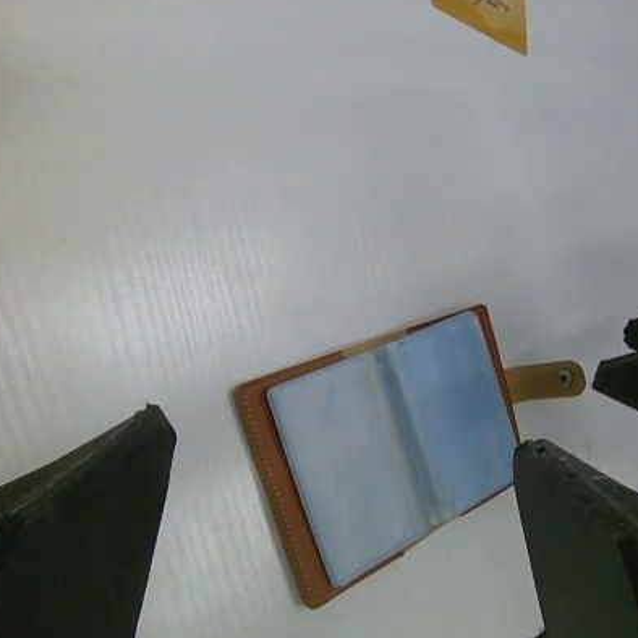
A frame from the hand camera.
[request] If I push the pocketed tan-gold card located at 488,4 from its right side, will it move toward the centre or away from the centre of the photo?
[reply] toward the centre
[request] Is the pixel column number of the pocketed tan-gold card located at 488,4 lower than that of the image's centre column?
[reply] no
